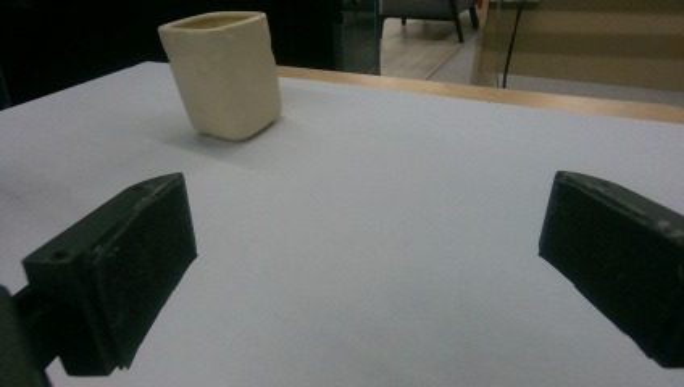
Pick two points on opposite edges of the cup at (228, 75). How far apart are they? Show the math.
Real size ≈ 9.4 cm
Edges: (178, 85), (275, 66)
Size in the image = √((275 - 178)² + (85 - 66)²) = 99 px
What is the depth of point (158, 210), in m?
0.076
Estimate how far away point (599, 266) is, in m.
0.075
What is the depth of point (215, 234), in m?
0.249
